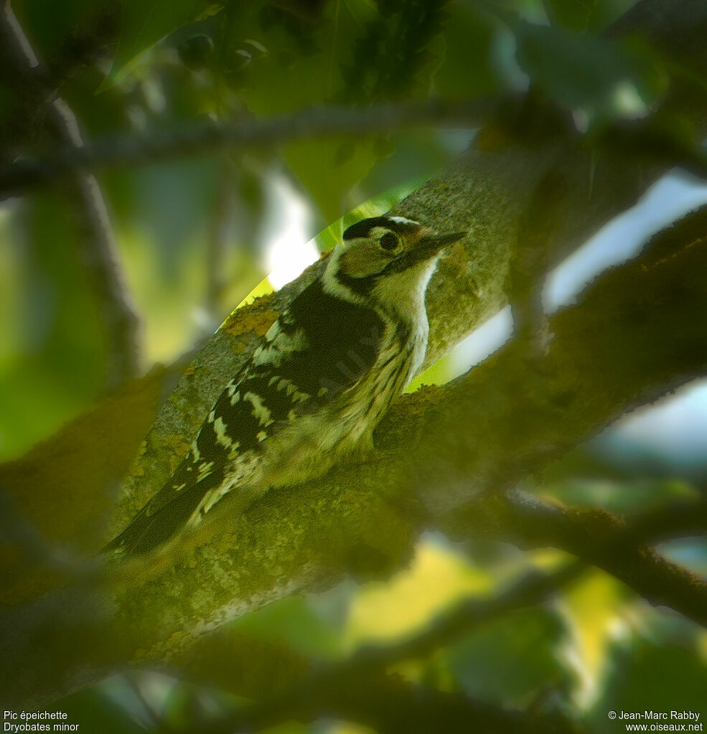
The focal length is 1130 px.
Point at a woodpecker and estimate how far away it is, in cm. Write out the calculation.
Pixel: (310, 381)
Edge pixels: (136, 554), (442, 234)
Apparent span = √((442 - 136)² + (554 - 234)²) = 443 px
Real span ≈ 13.6 cm
Distance from the camera = focal length · real span / apparent span = 1130 · 13.6 / 443 = 34.7 cm
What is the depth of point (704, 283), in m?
0.291
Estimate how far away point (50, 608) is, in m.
0.305
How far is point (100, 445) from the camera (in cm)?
32.6
